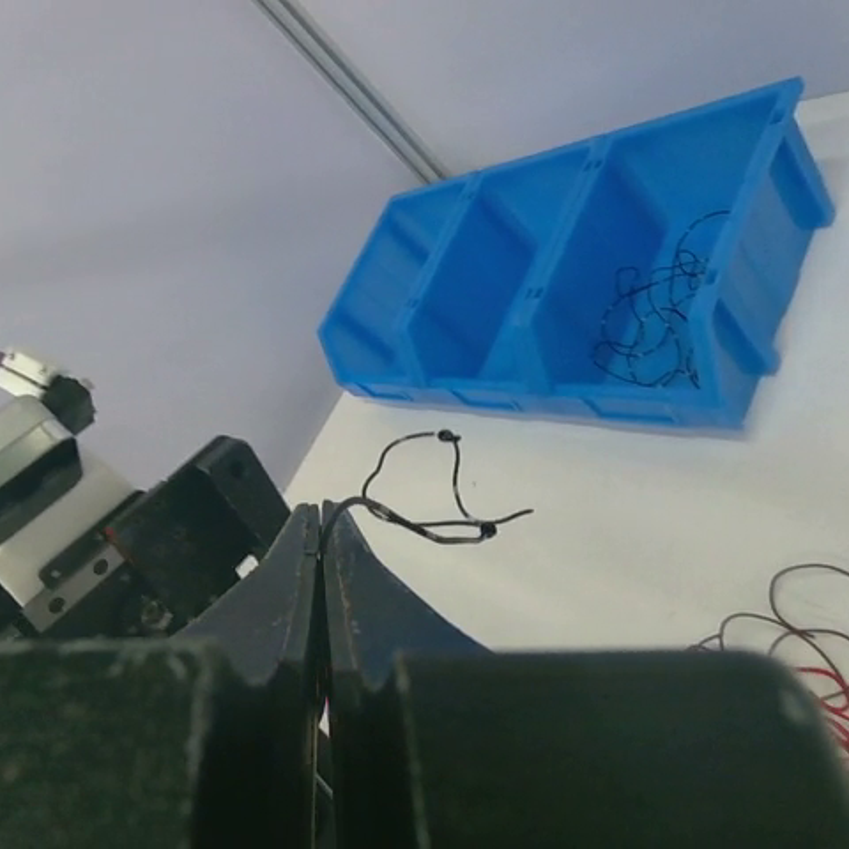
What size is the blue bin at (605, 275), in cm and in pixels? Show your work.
Real span ~ 47.6 cm
Edge pixels: (336, 378), (809, 239)
Span in pixels = sqrt((809 - 336)**2 + (378 - 239)**2) = 493 px
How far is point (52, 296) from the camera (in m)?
0.779
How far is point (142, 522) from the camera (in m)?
0.248
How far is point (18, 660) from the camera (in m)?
0.034
